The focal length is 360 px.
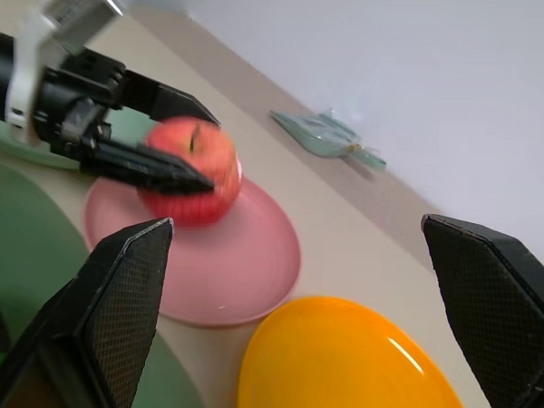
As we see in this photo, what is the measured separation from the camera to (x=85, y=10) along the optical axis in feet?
0.54

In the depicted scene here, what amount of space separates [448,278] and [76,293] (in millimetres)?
82

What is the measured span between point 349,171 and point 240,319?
1.277 feet

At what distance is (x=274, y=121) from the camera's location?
614 millimetres

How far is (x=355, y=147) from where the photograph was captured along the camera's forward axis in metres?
0.64

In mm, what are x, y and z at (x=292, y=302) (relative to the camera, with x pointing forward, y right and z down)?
(295, 17, 81)

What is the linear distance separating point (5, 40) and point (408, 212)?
54.2 cm

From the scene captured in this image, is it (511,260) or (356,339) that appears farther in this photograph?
(356,339)

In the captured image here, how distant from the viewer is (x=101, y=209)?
28.4 centimetres

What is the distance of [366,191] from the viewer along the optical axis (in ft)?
1.86

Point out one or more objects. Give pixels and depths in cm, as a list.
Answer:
- red-pink toy apple (212, 154): 23.9 cm

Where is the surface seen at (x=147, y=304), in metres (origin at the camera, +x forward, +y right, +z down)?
(0.080, -0.028, 0.023)

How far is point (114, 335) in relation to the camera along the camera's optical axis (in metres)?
0.06

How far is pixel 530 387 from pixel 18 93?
225 mm

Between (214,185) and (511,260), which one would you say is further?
(214,185)

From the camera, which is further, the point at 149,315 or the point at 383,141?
the point at 383,141

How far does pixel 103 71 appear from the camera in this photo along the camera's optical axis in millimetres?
204

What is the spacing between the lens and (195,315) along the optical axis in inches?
9.98
